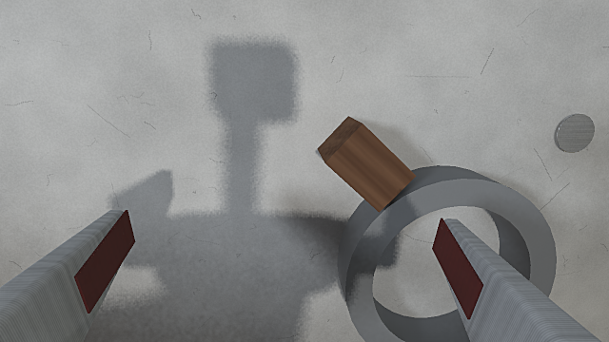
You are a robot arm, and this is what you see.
- camera depth of the coin seen at x=574, y=133: 17.1cm
- the block seen at x=364, y=163 or the spot at pixel x=332, y=179 nearer camera: The block seen at x=364, y=163
- farthest of the spot at pixel x=290, y=298 and the spot at pixel x=502, y=206: The spot at pixel x=290, y=298
- distance camera to the spot at pixel x=293, y=209: 17.3cm
